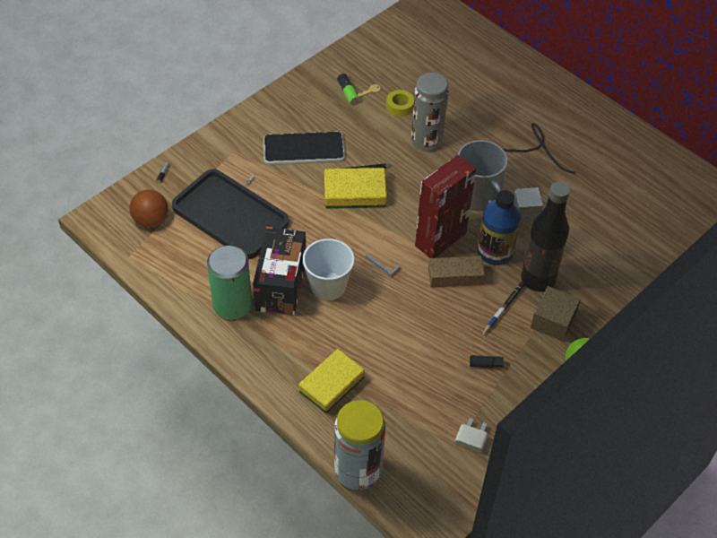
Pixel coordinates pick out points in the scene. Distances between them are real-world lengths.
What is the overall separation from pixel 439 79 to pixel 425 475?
0.720m

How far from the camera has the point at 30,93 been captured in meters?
3.431

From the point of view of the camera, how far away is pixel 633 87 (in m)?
2.178

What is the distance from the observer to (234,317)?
6.229 ft

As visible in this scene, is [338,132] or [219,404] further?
[219,404]

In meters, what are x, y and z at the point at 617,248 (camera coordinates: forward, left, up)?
(2.015, -0.453, 0.035)

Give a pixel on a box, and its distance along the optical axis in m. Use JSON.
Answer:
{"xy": [280, 271], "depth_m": 1.870}

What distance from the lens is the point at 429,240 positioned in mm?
1959

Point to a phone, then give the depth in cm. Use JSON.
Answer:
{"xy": [303, 148], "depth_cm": 213.2}

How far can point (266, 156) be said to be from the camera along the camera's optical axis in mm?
2118

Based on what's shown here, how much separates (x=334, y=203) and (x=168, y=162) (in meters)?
0.320

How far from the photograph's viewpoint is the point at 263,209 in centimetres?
204.8

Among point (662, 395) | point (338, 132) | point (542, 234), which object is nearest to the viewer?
point (662, 395)

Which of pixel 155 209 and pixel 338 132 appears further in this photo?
pixel 338 132

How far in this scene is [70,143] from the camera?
331.4 centimetres

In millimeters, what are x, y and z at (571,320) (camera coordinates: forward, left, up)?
(1881, -348, -84)

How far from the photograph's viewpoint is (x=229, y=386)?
184.6cm

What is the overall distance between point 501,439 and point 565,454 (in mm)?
264

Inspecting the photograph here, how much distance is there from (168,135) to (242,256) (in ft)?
5.230
